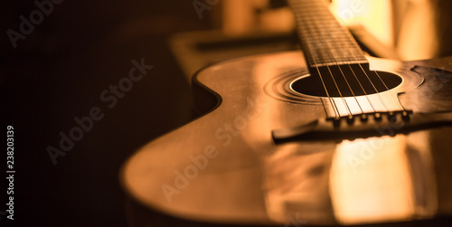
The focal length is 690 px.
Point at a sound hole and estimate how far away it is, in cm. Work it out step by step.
Location: (345, 81)
Opposite edges: (292, 83), (400, 80)
Size in the image = √((400 − 292)² + (83 − 80)²) = 108 px
Real size ≈ 10.0 cm
Distance = focal length × real size ÷ size in the image = 690 × 10.0 ÷ 108 = 63.9 cm
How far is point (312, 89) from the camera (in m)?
0.642
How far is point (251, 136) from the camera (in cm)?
51.7
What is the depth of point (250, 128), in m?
0.529
